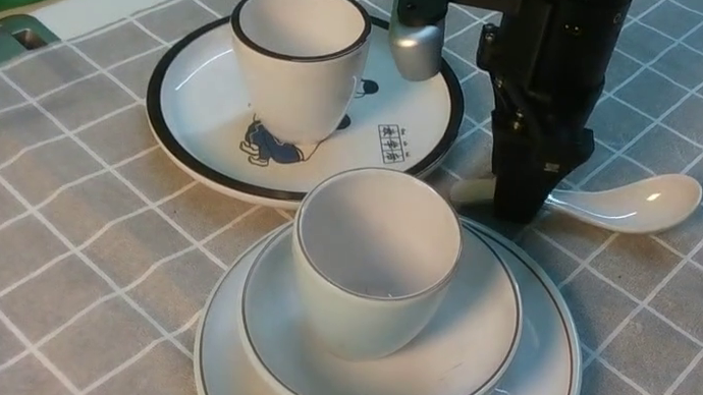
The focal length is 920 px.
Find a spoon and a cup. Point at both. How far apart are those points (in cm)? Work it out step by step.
Spoon: pixel (648, 205), depth ≈ 53.8 cm
Cup: pixel (376, 225), depth ≈ 42.6 cm
Gap across the image ≈ 14.8 cm
Depth gap = 53.8 − 42.6 = 11.2 cm
Straight-line distance = √(gap across the image² + depth gap²) = √(14.8² + 11.2²) = 18.6 cm
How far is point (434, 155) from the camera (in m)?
0.539
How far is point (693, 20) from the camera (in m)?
0.729
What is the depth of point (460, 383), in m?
0.419
